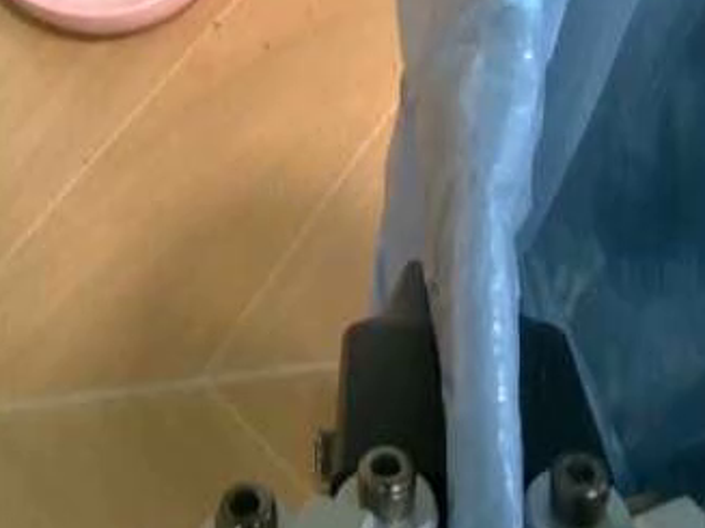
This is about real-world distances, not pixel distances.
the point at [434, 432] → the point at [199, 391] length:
362 mm
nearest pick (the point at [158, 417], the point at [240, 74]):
The point at [158, 417]
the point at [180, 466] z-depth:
431 mm
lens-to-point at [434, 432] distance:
105 mm
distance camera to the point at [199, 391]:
447 mm
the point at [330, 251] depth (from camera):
492 mm
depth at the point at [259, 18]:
553 mm
